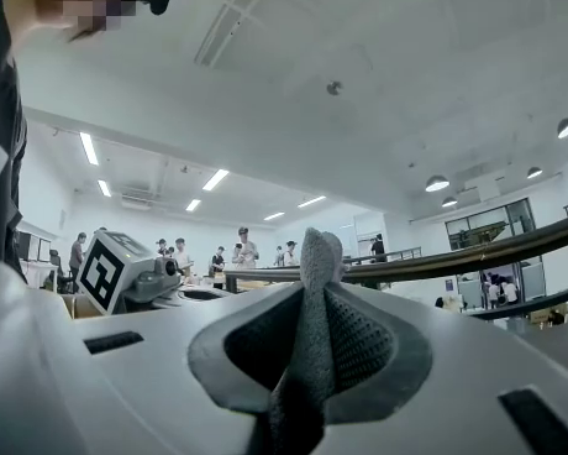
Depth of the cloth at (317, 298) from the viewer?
Approx. 10.5 centimetres.

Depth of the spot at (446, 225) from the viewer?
Approx. 562.3 centimetres.

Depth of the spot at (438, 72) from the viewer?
Approx. 170.9 centimetres.

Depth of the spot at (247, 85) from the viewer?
Approx. 221.6 centimetres.

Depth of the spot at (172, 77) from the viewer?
Approx. 166.4 centimetres.

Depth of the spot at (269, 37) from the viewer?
Approx. 161.7 centimetres.

